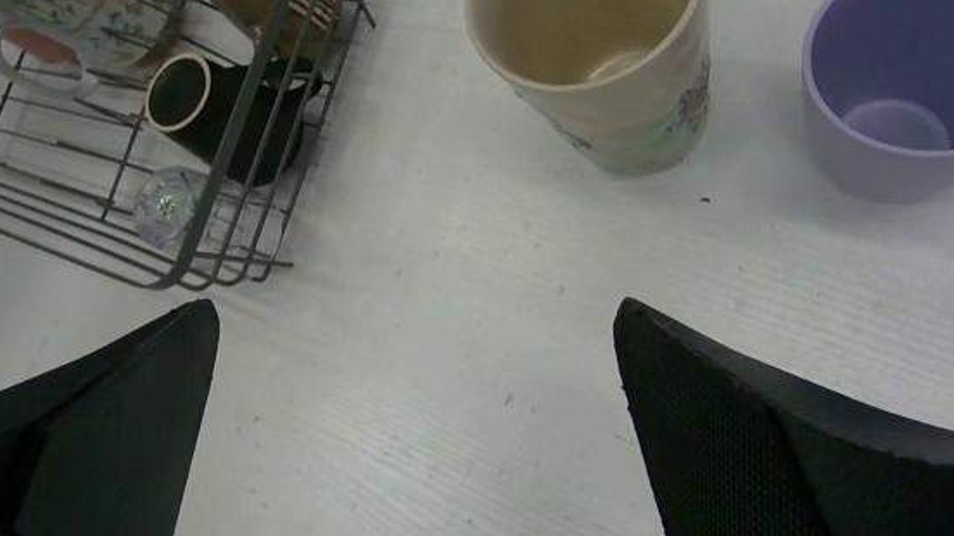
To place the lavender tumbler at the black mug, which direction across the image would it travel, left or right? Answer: left
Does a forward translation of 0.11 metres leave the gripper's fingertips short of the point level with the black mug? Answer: yep
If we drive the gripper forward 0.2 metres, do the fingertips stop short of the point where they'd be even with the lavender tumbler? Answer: nope
